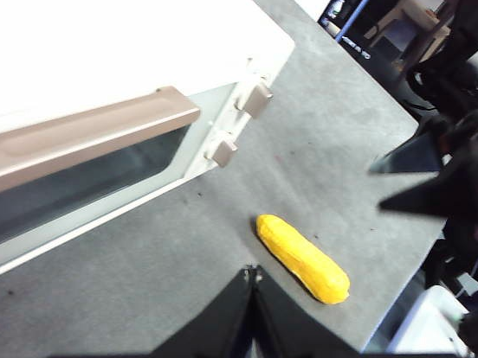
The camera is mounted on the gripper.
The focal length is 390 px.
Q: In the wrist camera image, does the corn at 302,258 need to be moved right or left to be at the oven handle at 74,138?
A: left
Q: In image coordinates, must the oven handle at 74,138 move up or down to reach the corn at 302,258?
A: down
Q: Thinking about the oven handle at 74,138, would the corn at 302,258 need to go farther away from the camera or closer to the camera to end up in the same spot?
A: closer
